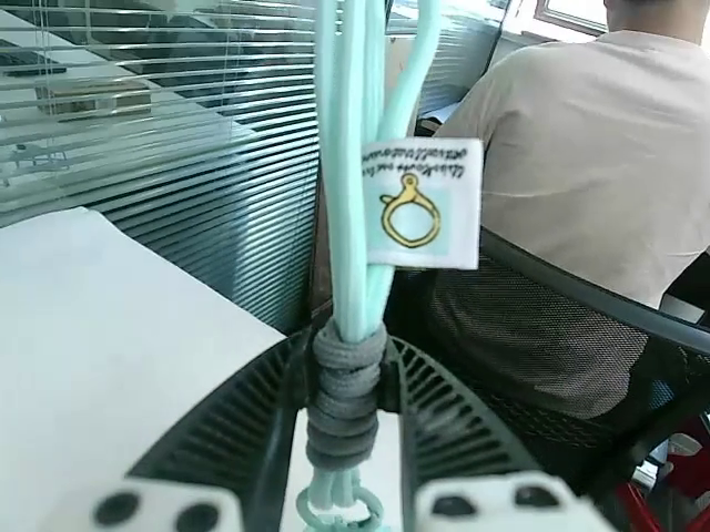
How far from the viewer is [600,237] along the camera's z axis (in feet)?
2.438

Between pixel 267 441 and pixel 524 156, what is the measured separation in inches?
29.69

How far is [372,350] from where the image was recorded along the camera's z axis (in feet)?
0.412

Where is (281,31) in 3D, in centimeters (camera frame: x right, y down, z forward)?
(-17.8, -49.1, 104.7)

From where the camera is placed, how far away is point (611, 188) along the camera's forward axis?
72.7 cm

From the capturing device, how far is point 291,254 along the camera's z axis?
144.7 centimetres

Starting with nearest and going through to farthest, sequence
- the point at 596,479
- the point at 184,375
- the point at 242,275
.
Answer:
the point at 184,375 < the point at 596,479 < the point at 242,275

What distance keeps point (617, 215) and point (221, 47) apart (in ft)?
2.453

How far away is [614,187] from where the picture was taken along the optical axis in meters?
0.726

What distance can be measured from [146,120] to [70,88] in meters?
0.146

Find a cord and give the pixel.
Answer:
[348,382]

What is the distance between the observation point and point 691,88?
694mm

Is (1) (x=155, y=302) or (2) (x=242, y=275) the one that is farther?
(2) (x=242, y=275)

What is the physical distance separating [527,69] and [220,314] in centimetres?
57.8

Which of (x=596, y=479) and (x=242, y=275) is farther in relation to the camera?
(x=242, y=275)

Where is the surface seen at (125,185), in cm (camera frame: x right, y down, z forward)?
(-42.8, -14.4, 89.4)

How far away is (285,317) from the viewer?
1.593m

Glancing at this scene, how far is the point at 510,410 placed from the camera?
819 mm
